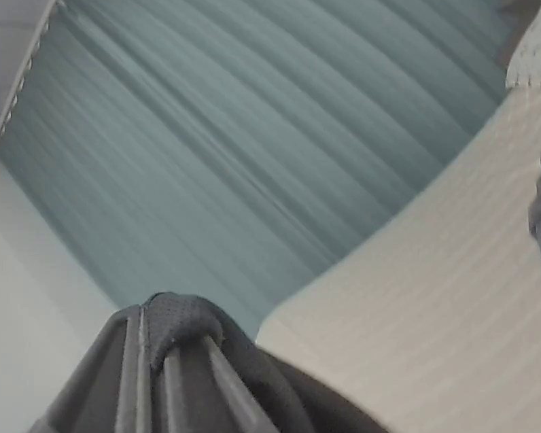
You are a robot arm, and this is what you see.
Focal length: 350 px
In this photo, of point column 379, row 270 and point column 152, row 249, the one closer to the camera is point column 379, row 270.
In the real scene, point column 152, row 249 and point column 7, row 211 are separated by 1.37 m, point to point.
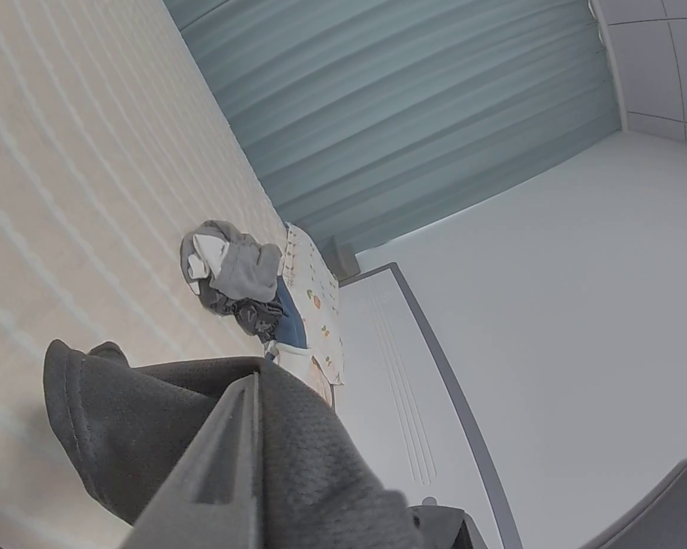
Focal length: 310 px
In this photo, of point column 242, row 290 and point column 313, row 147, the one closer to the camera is point column 242, row 290.
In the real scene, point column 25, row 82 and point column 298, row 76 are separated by 1.47 m, point to point.
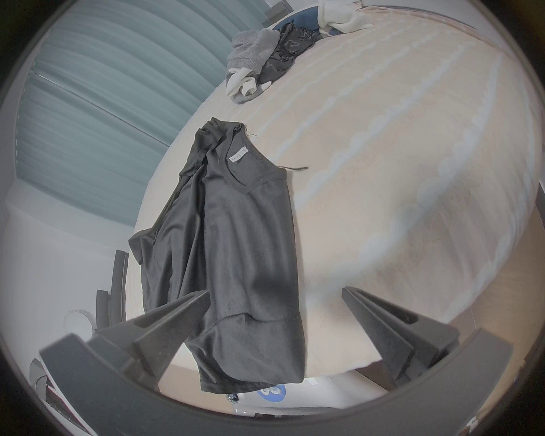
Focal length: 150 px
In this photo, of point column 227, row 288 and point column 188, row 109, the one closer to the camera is point column 227, row 288.
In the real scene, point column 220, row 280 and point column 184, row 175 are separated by 0.28 m, point to point.
